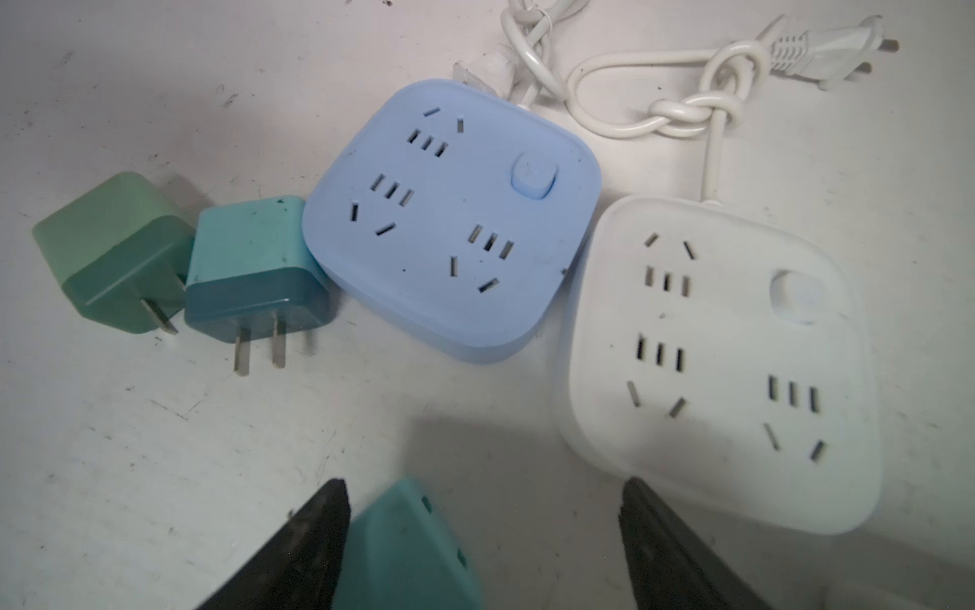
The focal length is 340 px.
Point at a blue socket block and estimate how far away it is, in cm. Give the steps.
Position in the image: (452, 204)
Edge pixels: (340, 154), (565, 273)
Apparent span = √((565 − 340)² + (273 − 154)²) = 255 px
True span ≈ 9.7 cm
Depth = focal length × true span ÷ apparent span = 340 × 9.7 ÷ 255 = 12.9 cm
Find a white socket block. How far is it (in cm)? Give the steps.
Position in the image: (716, 386)
Edge pixels: (566, 317), (876, 402)
Apparent span = √((876 − 566)² + (402 − 317)²) = 321 px
True span ≈ 10.0 cm
Depth = focal length × true span ÷ apparent span = 340 × 10.0 ÷ 321 = 10.6 cm
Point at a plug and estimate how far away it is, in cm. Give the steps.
Position in the image: (117, 242)
Edge pixels: (87, 192), (173, 333)
Apparent span = √((173 − 87)² + (333 − 192)²) = 165 px
True span ≈ 6.1 cm
Depth = focal length × true span ÷ apparent span = 340 × 6.1 ÷ 165 = 12.6 cm
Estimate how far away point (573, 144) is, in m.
0.14
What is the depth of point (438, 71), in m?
0.19
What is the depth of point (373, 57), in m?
0.20
